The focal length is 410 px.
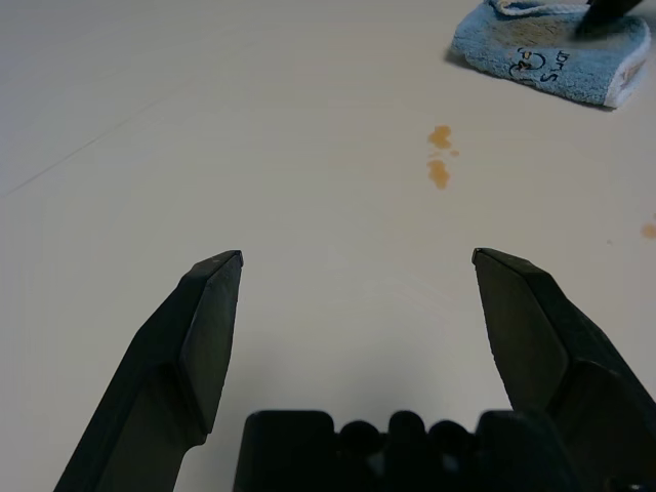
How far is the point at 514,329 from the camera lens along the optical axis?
0.100 metres

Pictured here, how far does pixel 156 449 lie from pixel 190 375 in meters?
0.014

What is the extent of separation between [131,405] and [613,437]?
0.085 metres

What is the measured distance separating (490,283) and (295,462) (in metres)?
0.081

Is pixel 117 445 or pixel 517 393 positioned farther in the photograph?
pixel 517 393

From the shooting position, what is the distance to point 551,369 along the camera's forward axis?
0.269 ft

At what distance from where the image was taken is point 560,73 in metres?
0.352

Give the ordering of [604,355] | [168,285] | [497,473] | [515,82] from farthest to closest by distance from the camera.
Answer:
[515,82] → [168,285] → [604,355] → [497,473]

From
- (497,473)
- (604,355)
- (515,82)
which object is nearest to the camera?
(497,473)

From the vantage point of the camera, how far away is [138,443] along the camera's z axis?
0.232 feet

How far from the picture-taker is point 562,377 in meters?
0.079

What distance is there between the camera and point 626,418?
6.9cm

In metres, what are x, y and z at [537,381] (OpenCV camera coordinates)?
(0.046, 0.029, 0.087)

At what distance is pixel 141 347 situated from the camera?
8.1cm

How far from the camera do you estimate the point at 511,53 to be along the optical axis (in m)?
0.371

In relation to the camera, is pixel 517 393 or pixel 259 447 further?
pixel 517 393

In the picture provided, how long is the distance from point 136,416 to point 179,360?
0.012 metres

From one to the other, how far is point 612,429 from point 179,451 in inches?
3.30

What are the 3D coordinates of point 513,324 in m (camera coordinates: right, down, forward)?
(0.046, 0.019, 0.101)

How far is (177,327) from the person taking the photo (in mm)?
85

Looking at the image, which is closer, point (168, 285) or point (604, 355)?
point (604, 355)

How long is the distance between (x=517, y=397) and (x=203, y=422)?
73 millimetres

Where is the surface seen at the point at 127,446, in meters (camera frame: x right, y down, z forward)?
(-0.034, 0.033, 0.067)
